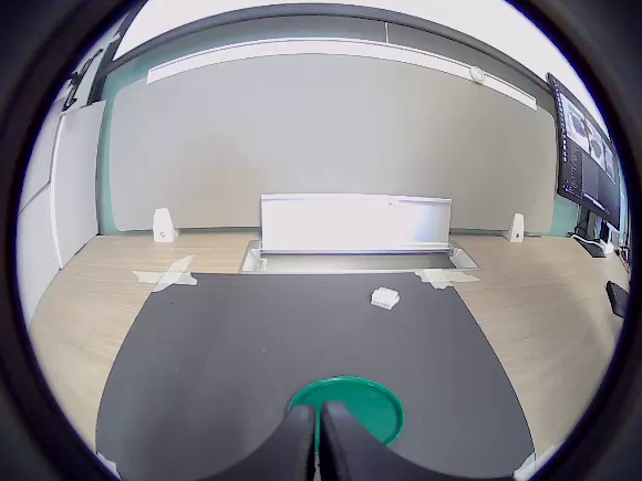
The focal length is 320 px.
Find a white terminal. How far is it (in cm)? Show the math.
Position in the image: (386, 297)
Edges: (372, 294), (398, 302)
Size in the image = sqrt((398 - 372)^2 + (302 - 294)^2) = 27 px
Actual size: about 3.0 cm
Depth = focal length * actual size / size in the image = 320 * 3.0 / 27 = 35.6 cm
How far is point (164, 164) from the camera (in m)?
0.442
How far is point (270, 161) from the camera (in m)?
0.457
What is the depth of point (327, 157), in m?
0.458
